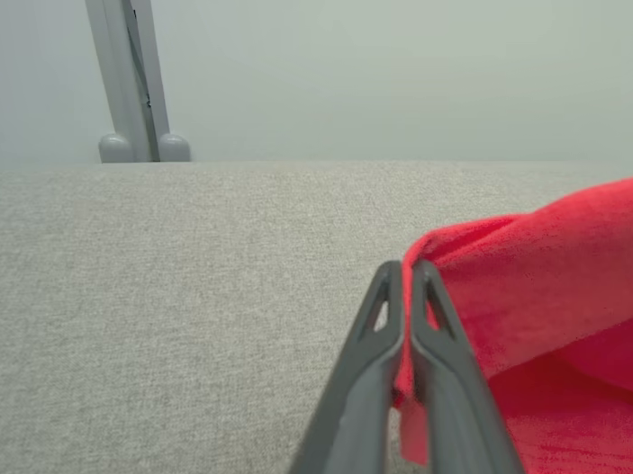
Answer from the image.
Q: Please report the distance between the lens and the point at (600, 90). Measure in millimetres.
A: 631
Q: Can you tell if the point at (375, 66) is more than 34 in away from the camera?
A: no
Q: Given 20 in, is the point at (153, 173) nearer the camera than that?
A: yes
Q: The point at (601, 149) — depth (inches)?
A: 27.5
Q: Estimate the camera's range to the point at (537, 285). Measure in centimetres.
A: 11.2
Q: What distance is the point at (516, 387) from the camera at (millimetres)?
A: 167
